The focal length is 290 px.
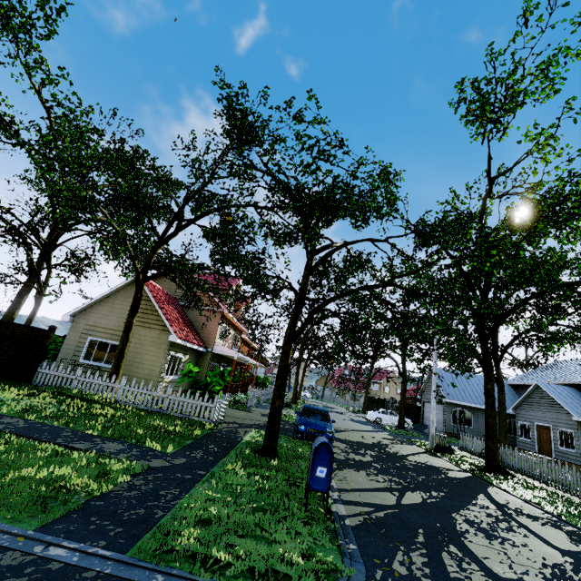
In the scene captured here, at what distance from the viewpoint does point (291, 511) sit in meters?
5.44

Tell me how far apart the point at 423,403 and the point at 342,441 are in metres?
23.0

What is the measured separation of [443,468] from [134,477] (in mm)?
12854

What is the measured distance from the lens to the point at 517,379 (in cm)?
3044

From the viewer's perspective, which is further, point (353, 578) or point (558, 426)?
point (558, 426)

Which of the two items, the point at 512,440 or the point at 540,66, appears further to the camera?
the point at 512,440

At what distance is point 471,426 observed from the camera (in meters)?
27.6

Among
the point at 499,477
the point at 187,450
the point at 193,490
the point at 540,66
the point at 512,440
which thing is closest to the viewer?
the point at 193,490

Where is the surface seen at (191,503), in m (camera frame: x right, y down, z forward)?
(-1.74, 3.72, 5.08)

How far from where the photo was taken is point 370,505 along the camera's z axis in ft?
22.1

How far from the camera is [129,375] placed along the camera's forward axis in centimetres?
1584

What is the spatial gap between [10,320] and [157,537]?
3222 cm

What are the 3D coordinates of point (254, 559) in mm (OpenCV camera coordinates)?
(-473, 3551, 3832)

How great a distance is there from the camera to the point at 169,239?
1529cm

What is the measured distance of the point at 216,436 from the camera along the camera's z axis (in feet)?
33.4

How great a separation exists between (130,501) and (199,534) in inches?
56.2

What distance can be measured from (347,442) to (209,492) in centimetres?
1102

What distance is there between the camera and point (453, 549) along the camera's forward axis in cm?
530

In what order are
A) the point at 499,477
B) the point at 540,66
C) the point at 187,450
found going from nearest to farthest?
the point at 187,450 < the point at 540,66 < the point at 499,477

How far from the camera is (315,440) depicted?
6387mm

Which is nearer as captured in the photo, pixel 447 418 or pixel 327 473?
pixel 327 473

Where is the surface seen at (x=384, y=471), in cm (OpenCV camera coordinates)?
(331, 638, 1023)

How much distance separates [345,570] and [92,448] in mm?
5843
